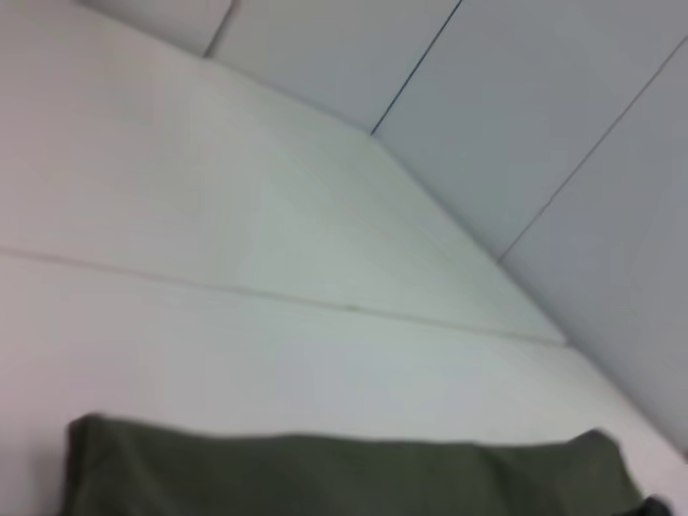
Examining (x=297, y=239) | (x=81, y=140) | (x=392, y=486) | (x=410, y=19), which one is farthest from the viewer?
(x=410, y=19)

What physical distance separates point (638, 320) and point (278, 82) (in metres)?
0.692

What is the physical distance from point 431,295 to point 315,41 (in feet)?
1.822

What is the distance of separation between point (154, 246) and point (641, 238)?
72.5 centimetres

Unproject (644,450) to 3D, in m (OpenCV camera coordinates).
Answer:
(0.364, 0.223, 0.784)

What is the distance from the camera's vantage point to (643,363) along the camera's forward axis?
0.926 metres

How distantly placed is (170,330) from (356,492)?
159 mm

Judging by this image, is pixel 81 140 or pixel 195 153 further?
pixel 195 153

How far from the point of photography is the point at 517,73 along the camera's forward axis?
111.2 centimetres

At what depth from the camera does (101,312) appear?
1.348 ft

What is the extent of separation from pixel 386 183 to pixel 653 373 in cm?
48.8

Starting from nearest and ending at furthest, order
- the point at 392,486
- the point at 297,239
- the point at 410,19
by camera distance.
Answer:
the point at 392,486 → the point at 297,239 → the point at 410,19

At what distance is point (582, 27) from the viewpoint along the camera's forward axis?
104.3cm

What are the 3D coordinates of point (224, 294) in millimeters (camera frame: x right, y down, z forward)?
(-88, 24, 511)

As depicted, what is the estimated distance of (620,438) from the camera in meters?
0.767

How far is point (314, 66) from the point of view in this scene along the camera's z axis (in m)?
1.154

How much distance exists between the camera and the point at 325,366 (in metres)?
0.513

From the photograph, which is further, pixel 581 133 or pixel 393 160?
pixel 393 160

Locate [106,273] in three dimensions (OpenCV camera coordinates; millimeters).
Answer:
(-156, 7, 447)

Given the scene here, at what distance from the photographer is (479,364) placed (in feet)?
2.302

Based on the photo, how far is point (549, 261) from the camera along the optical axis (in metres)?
1.037

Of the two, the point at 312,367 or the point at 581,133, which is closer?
the point at 312,367

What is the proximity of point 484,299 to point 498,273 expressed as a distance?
16.2 centimetres
